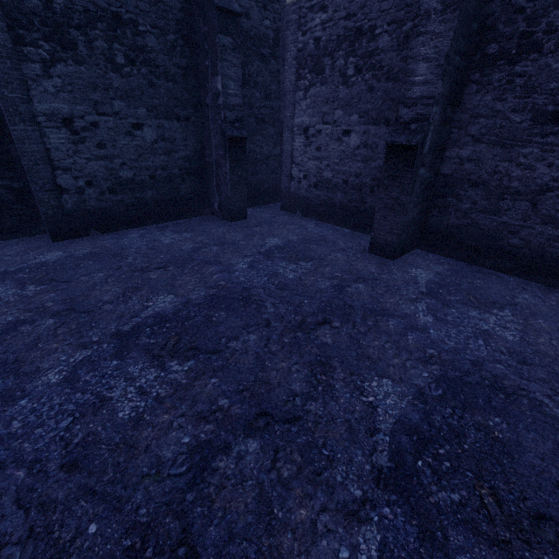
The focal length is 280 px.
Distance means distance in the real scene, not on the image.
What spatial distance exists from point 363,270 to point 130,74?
672 cm

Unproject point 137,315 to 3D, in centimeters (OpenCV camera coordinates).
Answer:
(-202, 52, 397)

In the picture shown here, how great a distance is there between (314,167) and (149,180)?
452 cm

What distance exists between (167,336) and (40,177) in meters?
5.11

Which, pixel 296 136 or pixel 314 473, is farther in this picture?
pixel 296 136

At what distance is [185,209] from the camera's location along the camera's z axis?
8266 mm

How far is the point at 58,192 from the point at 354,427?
7.37 metres

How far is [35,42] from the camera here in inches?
203

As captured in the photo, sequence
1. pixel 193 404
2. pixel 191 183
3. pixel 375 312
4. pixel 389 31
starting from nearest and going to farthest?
pixel 193 404 < pixel 375 312 < pixel 389 31 < pixel 191 183

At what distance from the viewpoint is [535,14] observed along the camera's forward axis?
4.27m

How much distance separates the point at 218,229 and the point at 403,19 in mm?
5923

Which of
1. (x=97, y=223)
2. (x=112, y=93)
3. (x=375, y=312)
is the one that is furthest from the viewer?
(x=97, y=223)

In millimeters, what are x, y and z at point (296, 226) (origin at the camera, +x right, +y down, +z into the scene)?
(487, -1511, 7992)

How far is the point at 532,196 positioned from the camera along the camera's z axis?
490cm

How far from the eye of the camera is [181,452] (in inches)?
90.5

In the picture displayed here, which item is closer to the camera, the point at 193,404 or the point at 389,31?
the point at 193,404

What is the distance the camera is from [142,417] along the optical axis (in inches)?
101

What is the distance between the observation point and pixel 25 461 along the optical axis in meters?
2.21

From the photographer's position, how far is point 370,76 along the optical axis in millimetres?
6250

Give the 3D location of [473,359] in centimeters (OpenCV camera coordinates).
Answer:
(234, 96, 337)

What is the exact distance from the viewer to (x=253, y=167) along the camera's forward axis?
30.8 ft

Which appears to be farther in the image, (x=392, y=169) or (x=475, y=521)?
(x=392, y=169)

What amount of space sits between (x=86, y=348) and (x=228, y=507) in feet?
8.23
